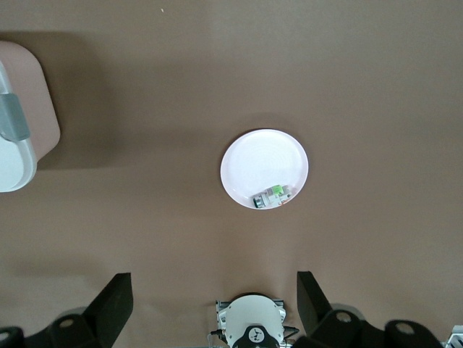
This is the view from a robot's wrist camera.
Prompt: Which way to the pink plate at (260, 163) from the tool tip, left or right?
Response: Right

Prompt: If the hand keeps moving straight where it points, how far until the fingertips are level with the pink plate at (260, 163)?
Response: ~43.5 cm

